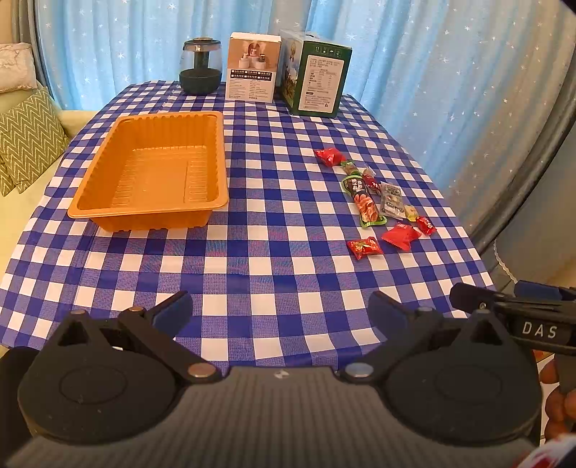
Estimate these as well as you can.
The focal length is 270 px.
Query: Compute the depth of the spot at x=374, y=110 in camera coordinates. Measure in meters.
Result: 0.968 m
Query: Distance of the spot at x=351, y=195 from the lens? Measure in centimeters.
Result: 46.1 cm
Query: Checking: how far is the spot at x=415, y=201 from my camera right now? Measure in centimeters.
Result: 49.6 cm
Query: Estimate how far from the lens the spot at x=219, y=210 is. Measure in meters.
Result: 0.396 m
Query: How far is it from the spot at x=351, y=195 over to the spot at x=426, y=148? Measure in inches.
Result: 31.2 in
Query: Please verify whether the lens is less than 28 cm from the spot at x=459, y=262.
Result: no
